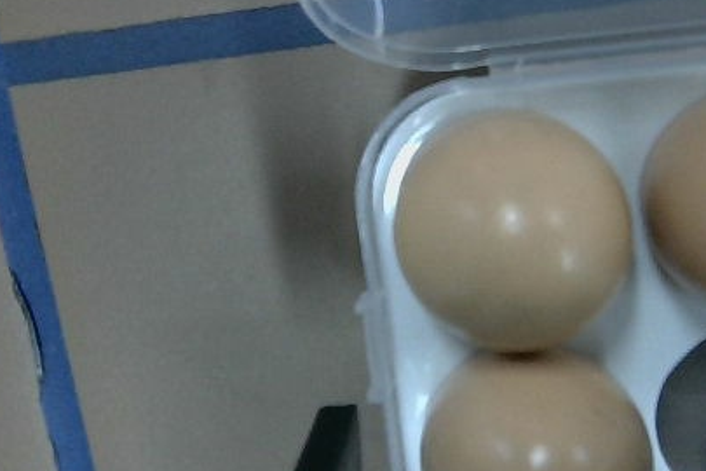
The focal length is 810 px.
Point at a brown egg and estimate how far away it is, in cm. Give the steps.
Position in the image: (537, 449)
Opposite edges: (422, 466), (651, 466)
Size in pixels = 651 - 422 = 229 px
Actual size ≈ 4.1 cm
Distance = focal length · actual size / size in pixels = 810 · 4.1 / 229 = 14.5 cm
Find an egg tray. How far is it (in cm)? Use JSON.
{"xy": [621, 105], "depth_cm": 15.0}
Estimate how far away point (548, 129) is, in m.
0.14
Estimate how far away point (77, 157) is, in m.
0.19
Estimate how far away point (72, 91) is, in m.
0.19
